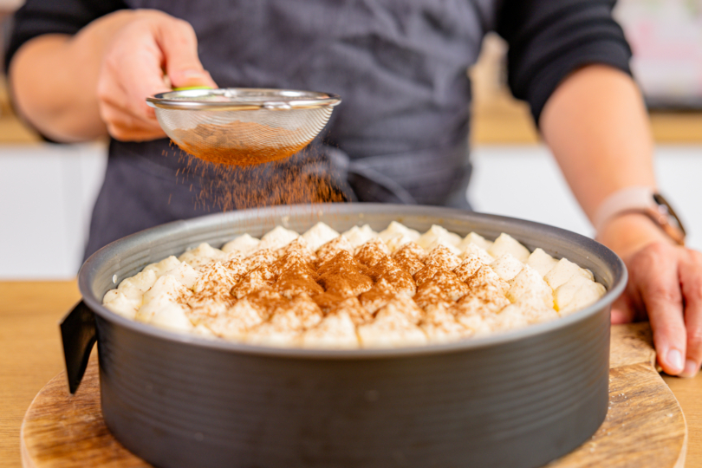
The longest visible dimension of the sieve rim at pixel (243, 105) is 11.0 centimetres.
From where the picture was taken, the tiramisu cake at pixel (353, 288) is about 54.2 centimetres away.
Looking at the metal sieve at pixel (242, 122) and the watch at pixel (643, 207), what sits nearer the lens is the metal sieve.
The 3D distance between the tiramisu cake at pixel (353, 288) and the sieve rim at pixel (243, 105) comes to 12.0 centimetres.
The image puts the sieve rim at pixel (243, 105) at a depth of 51.4 centimetres.
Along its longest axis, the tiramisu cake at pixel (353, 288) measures 28.3 centimetres.
